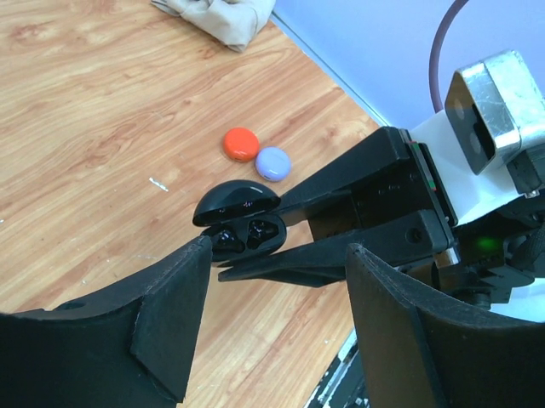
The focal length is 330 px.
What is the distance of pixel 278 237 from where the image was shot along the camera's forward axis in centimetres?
18.0

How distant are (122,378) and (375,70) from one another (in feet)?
2.240

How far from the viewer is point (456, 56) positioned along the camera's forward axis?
54.2 centimetres

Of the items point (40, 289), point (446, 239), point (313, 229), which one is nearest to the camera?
point (446, 239)

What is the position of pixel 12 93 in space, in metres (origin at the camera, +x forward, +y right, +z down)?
(0.376, -0.304, -0.130)

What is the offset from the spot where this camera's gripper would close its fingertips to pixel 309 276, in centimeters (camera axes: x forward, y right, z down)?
(7.3, 2.2, 2.8)

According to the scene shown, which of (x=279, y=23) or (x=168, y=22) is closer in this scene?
(x=168, y=22)

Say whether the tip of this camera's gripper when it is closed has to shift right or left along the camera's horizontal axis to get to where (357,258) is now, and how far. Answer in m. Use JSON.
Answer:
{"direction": "right", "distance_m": 0.031}

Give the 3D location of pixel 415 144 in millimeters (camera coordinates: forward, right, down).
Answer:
(180, 75, -34)

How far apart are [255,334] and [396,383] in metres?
0.307

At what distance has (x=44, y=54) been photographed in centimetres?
41.0

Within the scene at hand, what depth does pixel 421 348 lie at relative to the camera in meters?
0.069

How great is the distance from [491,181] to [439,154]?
0.095 feet

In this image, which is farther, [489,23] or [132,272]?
[489,23]

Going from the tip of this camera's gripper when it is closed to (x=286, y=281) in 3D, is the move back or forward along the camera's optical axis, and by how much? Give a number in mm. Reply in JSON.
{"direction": "forward", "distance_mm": 72}

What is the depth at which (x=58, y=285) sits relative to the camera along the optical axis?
0.318m

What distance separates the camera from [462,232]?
0.897ft

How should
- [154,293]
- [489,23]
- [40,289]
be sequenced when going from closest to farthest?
[154,293], [40,289], [489,23]

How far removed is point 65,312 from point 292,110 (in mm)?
503

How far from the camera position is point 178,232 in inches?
15.07

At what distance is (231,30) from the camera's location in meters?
0.490

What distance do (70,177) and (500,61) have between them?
1.292 ft

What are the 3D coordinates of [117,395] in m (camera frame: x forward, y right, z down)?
(0.072, -0.035, 0.041)

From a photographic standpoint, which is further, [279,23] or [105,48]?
[279,23]

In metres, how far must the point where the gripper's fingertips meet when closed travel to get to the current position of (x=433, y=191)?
0.089

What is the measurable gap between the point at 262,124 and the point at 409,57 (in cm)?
30.9

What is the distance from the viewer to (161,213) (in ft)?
1.261
